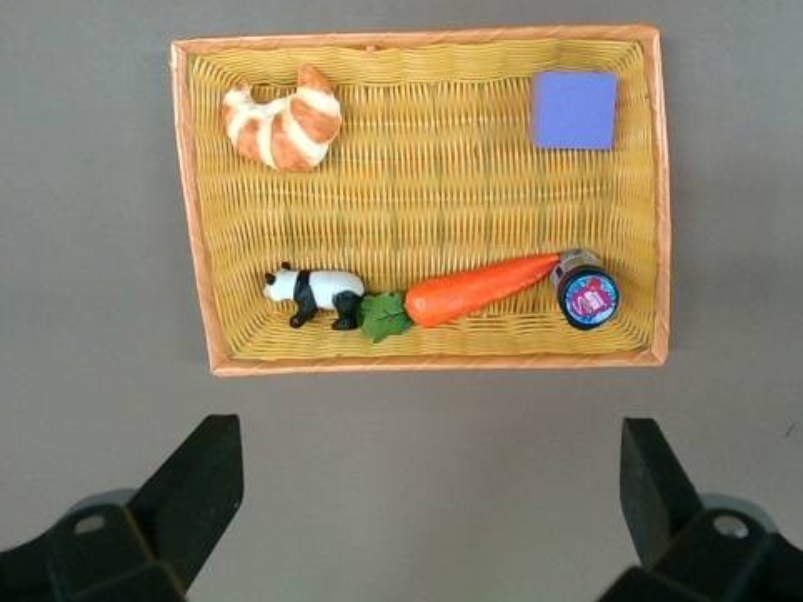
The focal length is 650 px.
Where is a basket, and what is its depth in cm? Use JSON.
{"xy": [435, 184], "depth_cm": 58.8}
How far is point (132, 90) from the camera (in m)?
0.581
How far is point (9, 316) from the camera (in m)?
0.611
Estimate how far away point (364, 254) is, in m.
0.598
